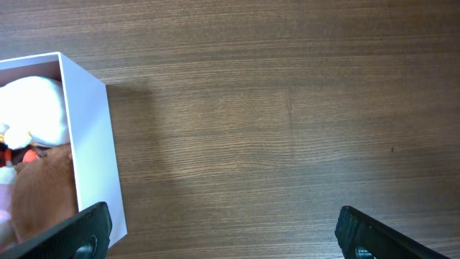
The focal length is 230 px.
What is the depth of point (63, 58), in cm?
21.4
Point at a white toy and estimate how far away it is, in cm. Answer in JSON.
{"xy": [32, 111], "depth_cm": 22.0}
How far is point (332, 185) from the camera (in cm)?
29.8
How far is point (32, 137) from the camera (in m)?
0.226
